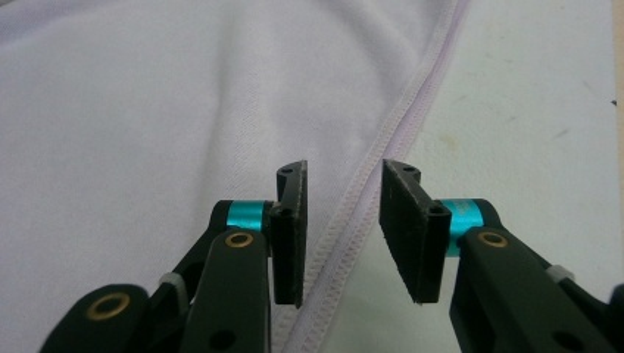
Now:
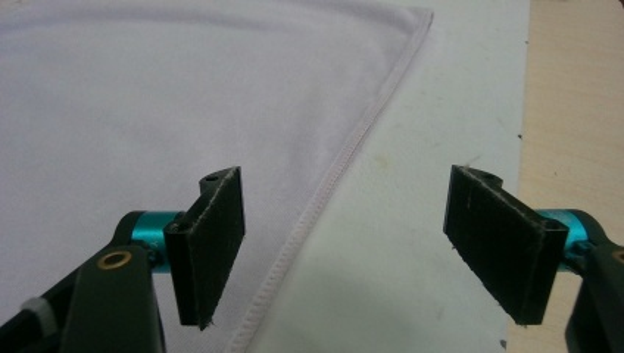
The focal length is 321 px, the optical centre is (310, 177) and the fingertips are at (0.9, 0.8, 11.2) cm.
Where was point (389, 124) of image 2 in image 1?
[451, 96]
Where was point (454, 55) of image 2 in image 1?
[520, 6]
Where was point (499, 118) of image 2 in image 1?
[586, 81]
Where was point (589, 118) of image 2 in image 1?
out of view
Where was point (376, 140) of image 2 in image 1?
[438, 116]
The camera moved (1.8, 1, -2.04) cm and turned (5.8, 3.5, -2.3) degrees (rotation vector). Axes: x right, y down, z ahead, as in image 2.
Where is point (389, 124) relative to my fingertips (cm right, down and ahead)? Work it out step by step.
Match in image 1: (451, 96)
Lens distortion: small
Without the rotation = (451, 96) rotated by (-5.8, -3.5, 2.3) degrees = (428, 136)
Parallax in x = 428 − 389 = 39 px
Pixels from centre = 428 − 310 = 118 px
Depth = (focal length × move right − pixels from centre × move ahead) ÷ parallax = (321 × 1.8 − 118 × (-2.04)) ÷ 39 = (577.8 − (-240.72)) ÷ 39 = 818.52 ÷ 39 = 21.0 cm
Right of the camera = (x − centre x) × depth ÷ focal length = (389 − 310) × 21.0 ÷ 321 = 5.2 cm
Down from the camera = (y − centre y) × depth ÷ focal length = (124 − 177) × 21.0 ÷ 321 = -3.5 cm
Offset = (right, down, depth) − fingertips = (5.2, -3.5, 21.0) − (0.9, 0.8, 11.2) = (4.3, -4.3, 9.8) cm
Would the fingertips close on that exact spot? no
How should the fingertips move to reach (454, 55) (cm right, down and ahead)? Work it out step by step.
Match in image 1: (520, 6)
Lens distortion: small
Without the rotation = (520, 6) rotated by (-5.8, -3.5, 2.3) degrees = (490, 58)
Parallax in x = 490 − 454 = 36 px
Pixels from centre = 490 − 310 = 180 px
Depth = (focal length × move right − pixels from centre × move ahead) ÷ parallax = (321 × 1.8 − 180 × (-2.04)) ÷ 36 = (577.8 − (-367.2)) ÷ 36 = 945 ÷ 36 = 26.2 cm
Right of the camera = (x − centre x) × depth ÷ focal length = (454 − 310) × 26.2 ÷ 321 = 11.8 cm
Down from the camera = (y − centre y) × depth ÷ focal length = (55 − 177) × 26.2 ÷ 321 = -10.0 cm
Offset = (right, down, depth) − fingertips = (11.8, -10.0, 26.2) − (0.9, 0.8, 11.2) = (10.9, -10.8, 15.0) cm
Would the fingertips close on that exact spot? no
